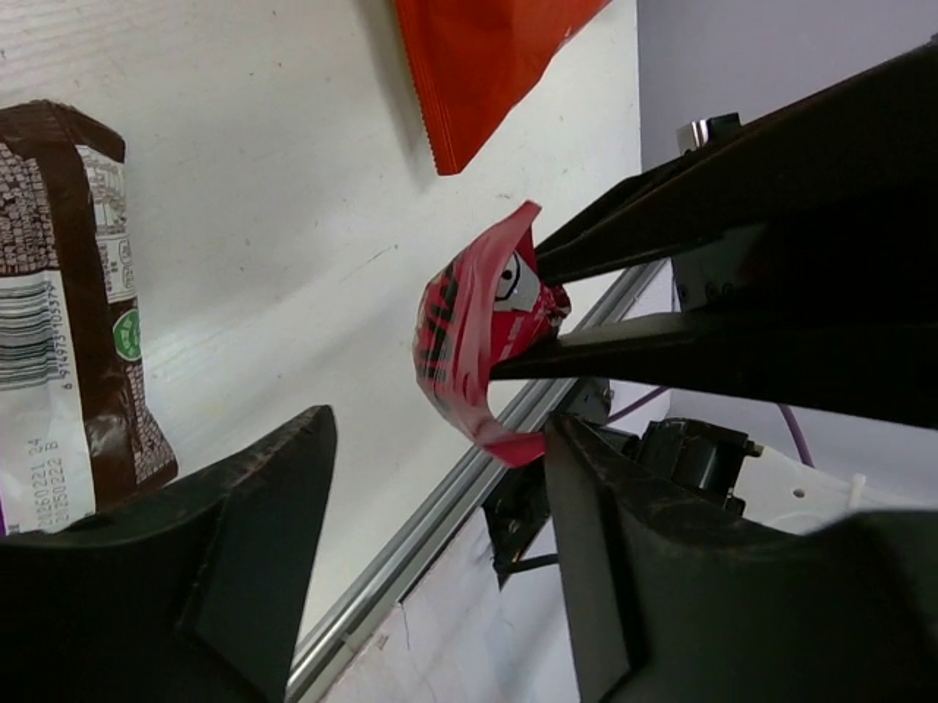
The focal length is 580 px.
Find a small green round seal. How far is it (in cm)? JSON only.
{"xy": [128, 322], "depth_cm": 17.5}
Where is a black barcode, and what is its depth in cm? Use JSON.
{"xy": [27, 344], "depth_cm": 15.1}
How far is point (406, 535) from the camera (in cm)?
35.1
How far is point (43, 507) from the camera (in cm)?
16.6
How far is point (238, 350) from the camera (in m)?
0.230
